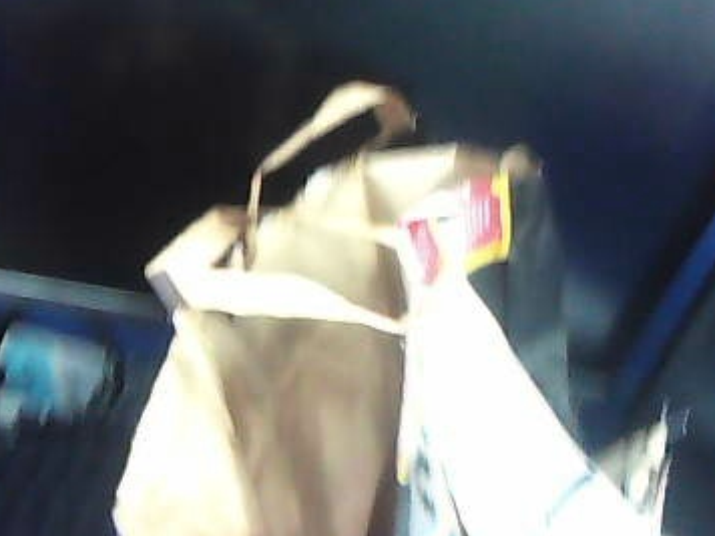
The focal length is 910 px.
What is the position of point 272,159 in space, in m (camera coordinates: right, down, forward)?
(-0.052, -0.067, 0.556)

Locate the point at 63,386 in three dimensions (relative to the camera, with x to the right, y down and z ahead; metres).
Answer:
(-0.213, 0.086, 0.652)

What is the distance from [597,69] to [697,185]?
0.174 meters

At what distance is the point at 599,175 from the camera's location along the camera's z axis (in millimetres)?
704

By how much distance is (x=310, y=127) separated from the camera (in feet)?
1.829

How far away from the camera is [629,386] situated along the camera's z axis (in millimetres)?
845

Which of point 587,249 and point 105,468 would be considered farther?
point 587,249

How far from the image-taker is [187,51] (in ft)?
1.615

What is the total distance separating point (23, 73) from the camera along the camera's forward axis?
0.456 metres

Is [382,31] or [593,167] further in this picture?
[593,167]

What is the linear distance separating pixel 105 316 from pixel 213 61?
6.83 inches

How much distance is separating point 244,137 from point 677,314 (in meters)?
0.453

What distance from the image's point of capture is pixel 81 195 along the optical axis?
1.664 feet

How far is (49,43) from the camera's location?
45.4cm

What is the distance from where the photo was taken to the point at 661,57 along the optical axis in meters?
0.675

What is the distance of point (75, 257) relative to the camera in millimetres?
526

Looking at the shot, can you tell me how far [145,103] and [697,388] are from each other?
1.815 ft

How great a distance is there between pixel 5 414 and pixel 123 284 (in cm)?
11.8

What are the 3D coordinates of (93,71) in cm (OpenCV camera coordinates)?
(-14.1, -10.5, 47.3)

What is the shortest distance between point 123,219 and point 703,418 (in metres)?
0.553

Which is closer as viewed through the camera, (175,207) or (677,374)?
(175,207)
